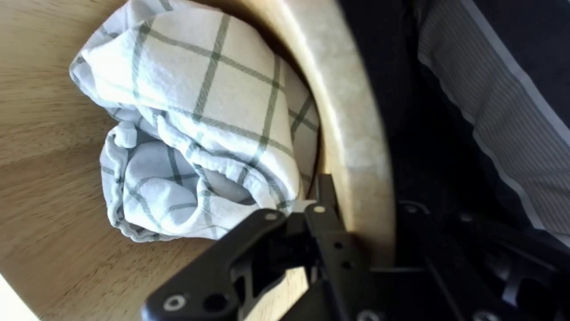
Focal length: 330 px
Judging by eye, the spot at pixel 543,187 is forty-one centimetres from the camera.
Judging by eye, the spot at pixel 240,255 is ten centimetres from the camera.
Along the camera's viewing axis, the spot at pixel 352,181 is twelve centimetres out.
